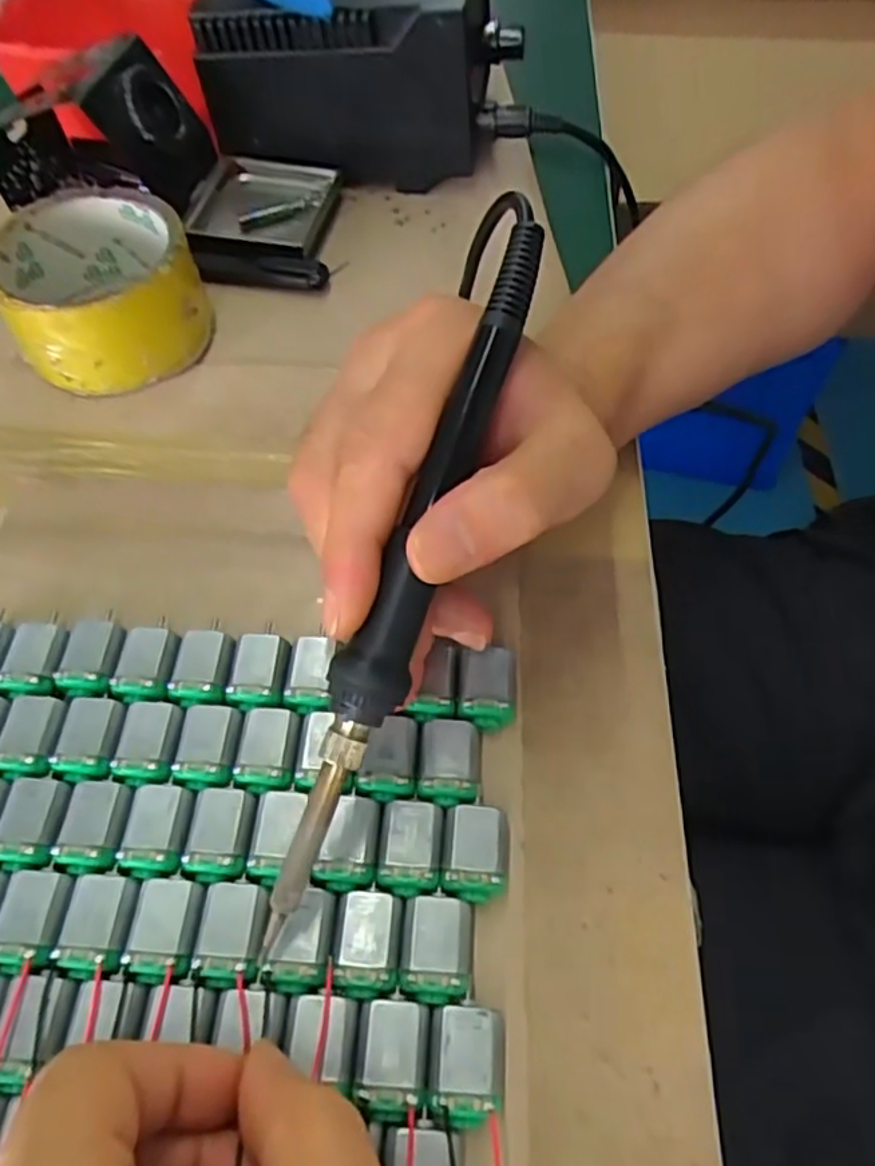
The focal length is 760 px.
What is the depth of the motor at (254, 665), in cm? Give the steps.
Edge pixels: (257, 633), (257, 706)
True size ~ 2.5 cm
Size in pixels = 706 - 633 = 73 px
Depth = focal length * true size / size in pixels = 760 * 2.5 / 73 = 26.0 cm
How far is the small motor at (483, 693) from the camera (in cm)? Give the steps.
Edge pixels: (489, 646), (489, 731)
True size ~ 2.9 cm
Size in pixels = 731 - 646 = 85 px
Depth = focal length * true size / size in pixels = 760 * 2.9 / 85 = 25.9 cm
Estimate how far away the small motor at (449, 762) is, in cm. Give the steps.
Edge pixels: (448, 719), (448, 806)
True size ~ 2.8 cm
Size in pixels = 806 - 719 = 87 px
Depth = focal length * true size / size in pixels = 760 * 2.8 / 87 = 24.5 cm
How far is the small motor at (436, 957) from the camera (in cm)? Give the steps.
Edge pixels: (442, 896), (434, 1005)
True size ~ 3.1 cm
Size in pixels = sqrt((442 - 434)**2 + (1005 - 896)**2) = 109 px
Depth = focal length * true size / size in pixels = 760 * 3.1 / 109 = 21.6 cm
